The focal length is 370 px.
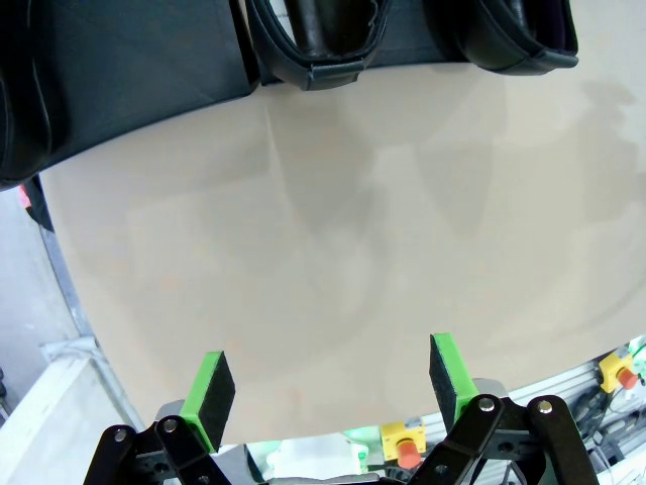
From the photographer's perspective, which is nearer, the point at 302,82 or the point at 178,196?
the point at 302,82

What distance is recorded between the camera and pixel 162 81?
0.22m

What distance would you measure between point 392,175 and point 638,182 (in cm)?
33.2

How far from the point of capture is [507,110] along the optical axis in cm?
30.3

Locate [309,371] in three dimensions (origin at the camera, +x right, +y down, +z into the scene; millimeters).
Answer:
(-19, 134, 386)

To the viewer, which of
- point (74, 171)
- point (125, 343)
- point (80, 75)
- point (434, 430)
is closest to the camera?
point (80, 75)

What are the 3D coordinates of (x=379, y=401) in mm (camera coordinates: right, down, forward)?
(62, 182, 408)

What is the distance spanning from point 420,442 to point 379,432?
8.3cm

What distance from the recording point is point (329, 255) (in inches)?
13.44

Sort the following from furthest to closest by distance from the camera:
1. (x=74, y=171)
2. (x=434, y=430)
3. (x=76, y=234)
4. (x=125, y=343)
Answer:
1. (x=434, y=430)
2. (x=125, y=343)
3. (x=76, y=234)
4. (x=74, y=171)

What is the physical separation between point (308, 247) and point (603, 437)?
38.16 inches

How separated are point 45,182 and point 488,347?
1.711 ft

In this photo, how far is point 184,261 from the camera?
0.33 metres

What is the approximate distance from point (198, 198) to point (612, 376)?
2.613ft

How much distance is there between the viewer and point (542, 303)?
37.9cm

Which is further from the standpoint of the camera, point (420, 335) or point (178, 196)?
point (420, 335)

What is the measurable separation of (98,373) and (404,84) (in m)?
1.71

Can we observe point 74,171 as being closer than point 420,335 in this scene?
Yes

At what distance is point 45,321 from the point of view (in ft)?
4.37

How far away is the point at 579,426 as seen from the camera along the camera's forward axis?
63.3cm

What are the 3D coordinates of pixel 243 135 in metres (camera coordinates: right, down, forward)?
(-0.071, -0.096, 0.299)

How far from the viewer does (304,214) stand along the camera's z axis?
32.7cm

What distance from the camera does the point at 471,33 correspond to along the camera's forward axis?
0.583 feet
